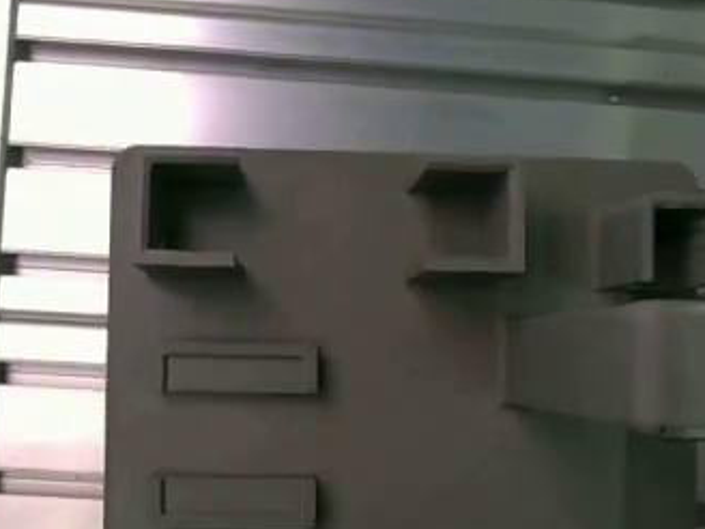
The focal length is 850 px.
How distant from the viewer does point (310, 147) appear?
31.7 cm

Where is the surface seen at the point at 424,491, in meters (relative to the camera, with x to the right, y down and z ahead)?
(0.026, 0.082, 0.304)

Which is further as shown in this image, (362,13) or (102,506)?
(362,13)

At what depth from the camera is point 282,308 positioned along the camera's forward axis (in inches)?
12.02

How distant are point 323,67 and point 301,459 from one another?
144 millimetres

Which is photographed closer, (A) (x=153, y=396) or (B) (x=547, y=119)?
(A) (x=153, y=396)

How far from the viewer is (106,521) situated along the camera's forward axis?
0.959ft

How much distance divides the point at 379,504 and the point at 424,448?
0.085 ft

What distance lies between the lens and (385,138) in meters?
0.320

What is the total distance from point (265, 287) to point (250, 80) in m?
0.077

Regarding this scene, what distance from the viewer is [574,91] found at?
1.082 ft

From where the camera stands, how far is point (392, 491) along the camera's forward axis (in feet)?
0.993

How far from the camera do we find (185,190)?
0.999ft

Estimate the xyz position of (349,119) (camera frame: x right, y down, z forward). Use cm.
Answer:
(-0.2, -5.3, 32.0)

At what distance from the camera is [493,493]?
30.6 centimetres

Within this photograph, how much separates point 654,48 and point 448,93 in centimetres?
8.2

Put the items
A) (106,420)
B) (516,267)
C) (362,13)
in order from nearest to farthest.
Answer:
1. (516,267)
2. (106,420)
3. (362,13)
